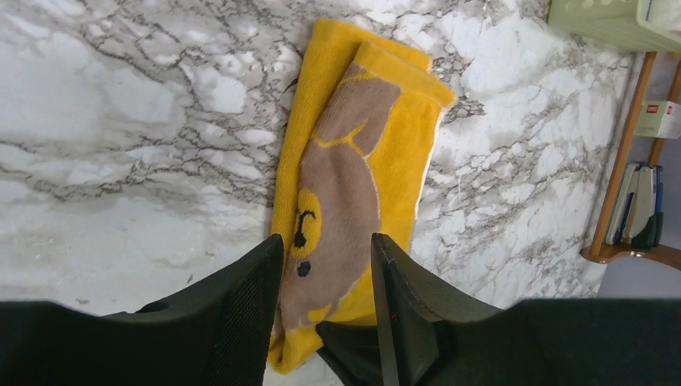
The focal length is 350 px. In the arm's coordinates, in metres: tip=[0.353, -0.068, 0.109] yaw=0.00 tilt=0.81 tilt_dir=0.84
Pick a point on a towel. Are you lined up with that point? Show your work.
Towel: pixel (358, 173)
Going straight down, the gripper lands at: (244, 188)
Offset right in the image ≈ 0.076 m
Offset up in the image ≈ 0.004 m
Image right, in the arm's axes = (cos(yaw), sin(yaw)) = (cos(0.00), sin(0.00)) = (1.000, 0.000)
Image up, in the arm's axes = (-sin(yaw), cos(yaw)) = (0.000, 1.000)
Move = offset right × image right + offset up × image up = 0.076 × (1.000, 0.000) + 0.004 × (0.000, 1.000) = (0.076, 0.004) m
New position = tip + move = (0.353, -0.068) + (0.076, 0.004) = (0.429, -0.064) m
Length of the move = √(0.076² + 0.004²) = 0.076 m
Lined up (within 0.02 m)? 0.076 ≥ 0.02, so no
